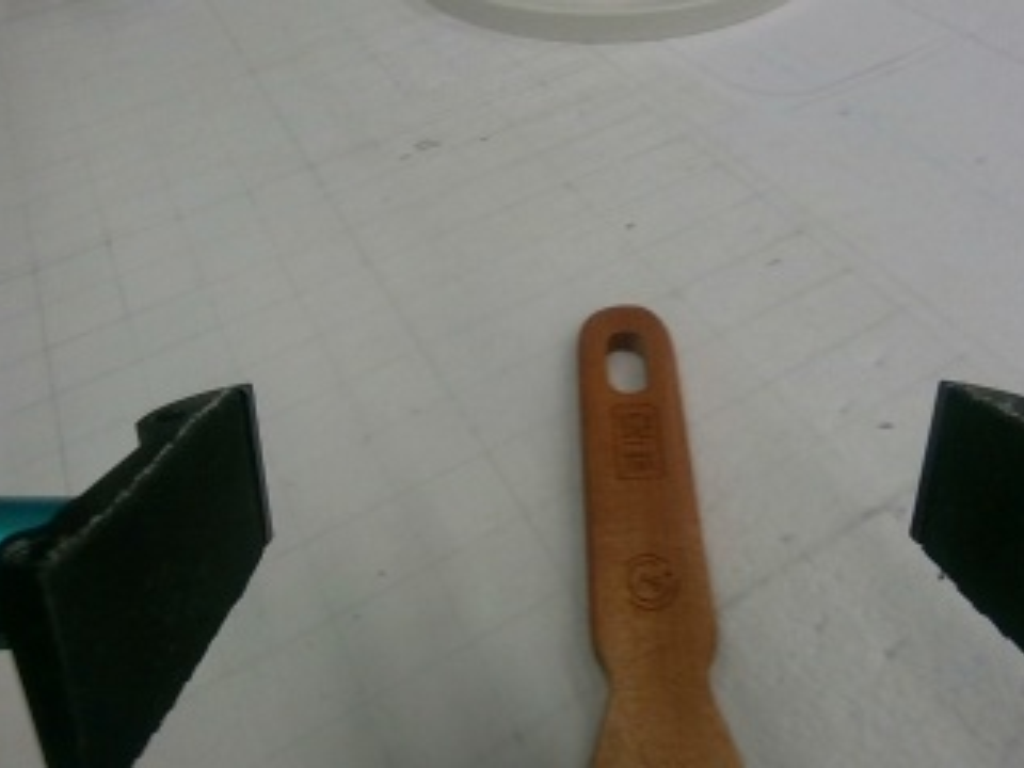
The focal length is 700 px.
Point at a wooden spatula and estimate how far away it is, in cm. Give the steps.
Pixel: (644, 545)
Opposite edges: (588, 539), (703, 535)
Size in the image = sqrt((703 - 588)**2 + (539 - 535)**2) = 115 px
Actual size ~ 2.4 cm
Depth = focal length * actual size / size in the image = 700 * 2.4 / 115 = 14.6 cm
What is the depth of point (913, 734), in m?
0.13
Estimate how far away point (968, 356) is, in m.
0.18
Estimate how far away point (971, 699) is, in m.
0.13
